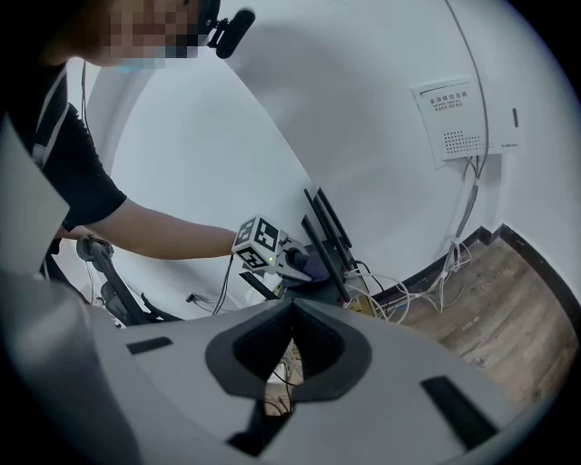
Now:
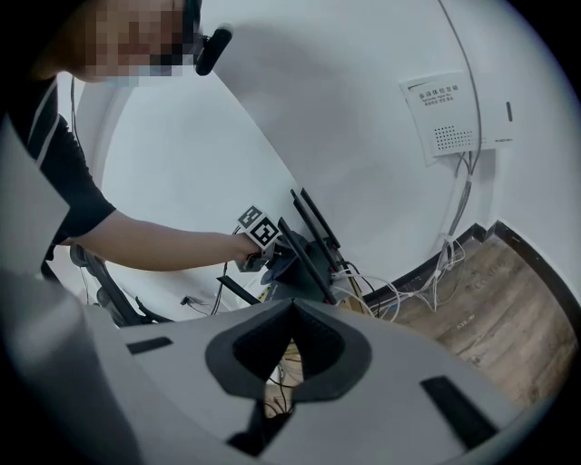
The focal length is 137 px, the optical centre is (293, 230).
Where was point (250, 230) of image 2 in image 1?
moved
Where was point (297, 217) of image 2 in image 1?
[310, 216]
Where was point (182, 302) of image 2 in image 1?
[188, 300]
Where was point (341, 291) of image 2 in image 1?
[354, 289]
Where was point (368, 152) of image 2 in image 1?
[381, 153]
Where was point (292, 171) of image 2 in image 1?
[309, 170]
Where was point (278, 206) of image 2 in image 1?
[290, 205]
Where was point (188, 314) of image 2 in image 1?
[193, 312]
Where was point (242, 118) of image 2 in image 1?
[257, 117]
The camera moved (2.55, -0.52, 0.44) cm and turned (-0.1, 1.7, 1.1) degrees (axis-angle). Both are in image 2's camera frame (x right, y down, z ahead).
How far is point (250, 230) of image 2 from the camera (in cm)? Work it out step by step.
In image 1: it moved, so can't triangulate
Depth ≈ 29.0 cm
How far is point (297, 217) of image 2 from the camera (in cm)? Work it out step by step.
In image 1: (310, 216)
Lens distortion: small
Corrected for the turn = (310, 216) rotated by (0.1, -1.7, -1.1) degrees = (306, 216)
Disparity in x = 306 - 297 = 9 px, too small to triangulate
Depth ≈ 45.9 cm
